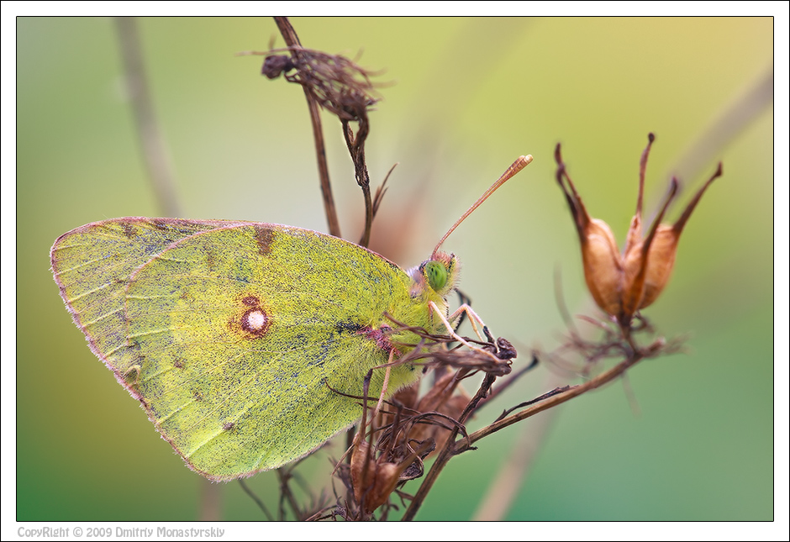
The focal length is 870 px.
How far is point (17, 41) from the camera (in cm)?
7.2
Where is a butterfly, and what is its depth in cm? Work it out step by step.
Location: (249, 328)
Opposite edges: (67, 307), (460, 338)
Size in pixels = √((460 - 67)² + (338 - 307)²) = 394 px
Physical size ≈ 3.0 cm
Depth = focal length · physical size / size in pixels = 870 · 3.0 / 394 = 6.6 cm
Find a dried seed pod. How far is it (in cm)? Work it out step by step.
Location: (638, 253)
Opposite edges: (624, 327), (650, 134)
Size in pixels = √((650 - 624)² + (327 - 134)²) = 195 px
Physical size ≈ 1.3 cm
Depth = focal length · physical size / size in pixels = 870 · 1.3 / 195 = 5.8 cm
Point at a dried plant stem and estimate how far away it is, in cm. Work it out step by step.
Location: (516, 418)
Opposite edges: (405, 514), (660, 340)
Size in pixels = √((660 - 405)² + (514 - 340)²) = 309 px
Physical size ≈ 2.0 cm
Depth = focal length · physical size / size in pixels = 870 · 2.0 / 309 = 5.6 cm
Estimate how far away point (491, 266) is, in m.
0.083
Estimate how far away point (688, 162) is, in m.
0.072
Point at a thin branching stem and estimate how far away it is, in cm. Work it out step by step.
Location: (316, 131)
Opposite edges: (286, 17), (339, 235)
Size in pixels = √((339 - 286)² + (235 - 17)²) = 224 px
Physical size ≈ 1.5 cm
Depth = focal length · physical size / size in pixels = 870 · 1.5 / 224 = 5.8 cm
